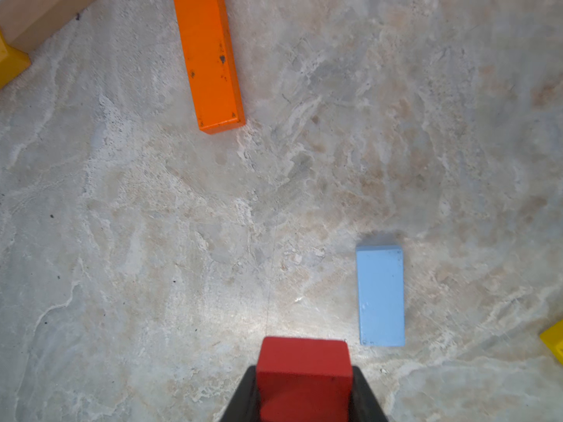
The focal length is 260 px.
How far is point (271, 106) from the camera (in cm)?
17.8
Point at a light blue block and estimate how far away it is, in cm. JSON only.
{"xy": [381, 296], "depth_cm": 16.8}
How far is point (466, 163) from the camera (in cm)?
16.5
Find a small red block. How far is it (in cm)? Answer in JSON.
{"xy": [303, 399], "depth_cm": 8.1}
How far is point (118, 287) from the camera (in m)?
0.21
